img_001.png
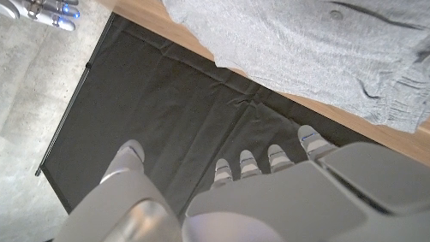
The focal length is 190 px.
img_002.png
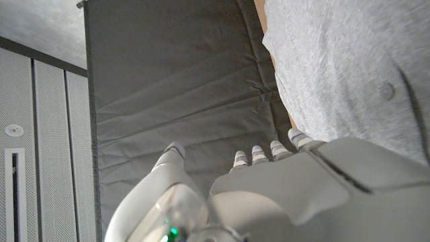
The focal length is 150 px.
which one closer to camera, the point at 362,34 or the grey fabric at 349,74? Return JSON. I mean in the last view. {"answer": "point at 362,34"}
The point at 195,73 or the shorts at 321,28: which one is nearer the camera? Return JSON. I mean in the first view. {"answer": "shorts at 321,28"}
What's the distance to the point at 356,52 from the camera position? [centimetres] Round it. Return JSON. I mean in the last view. {"answer_cm": 13}
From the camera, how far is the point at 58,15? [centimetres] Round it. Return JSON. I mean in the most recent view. {"answer_cm": 96}
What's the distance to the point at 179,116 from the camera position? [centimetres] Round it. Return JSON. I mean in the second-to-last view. {"answer_cm": 67}
